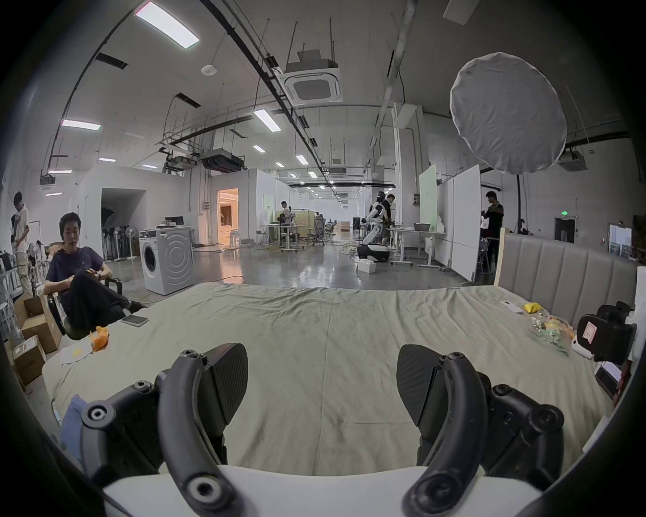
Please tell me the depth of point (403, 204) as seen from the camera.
~5485 millimeters
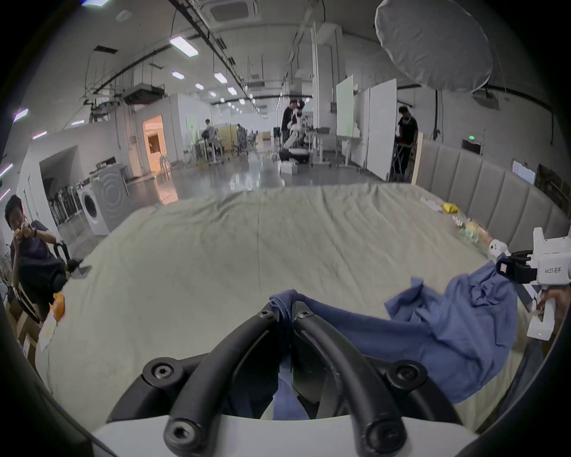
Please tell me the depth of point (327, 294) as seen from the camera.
~330 millimeters
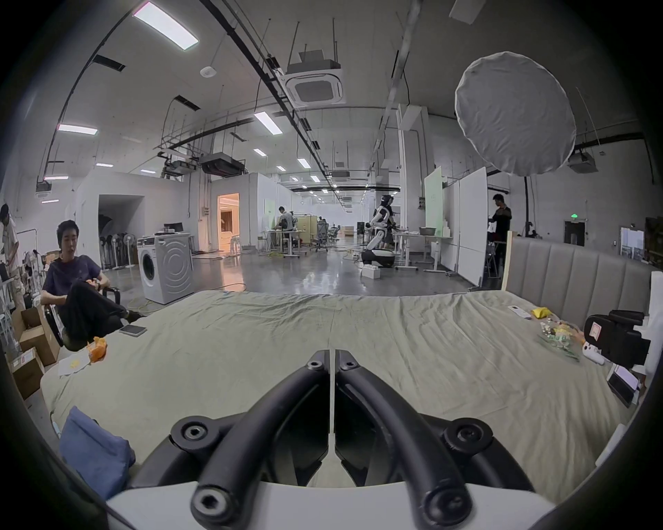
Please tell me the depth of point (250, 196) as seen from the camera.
~6602 millimeters
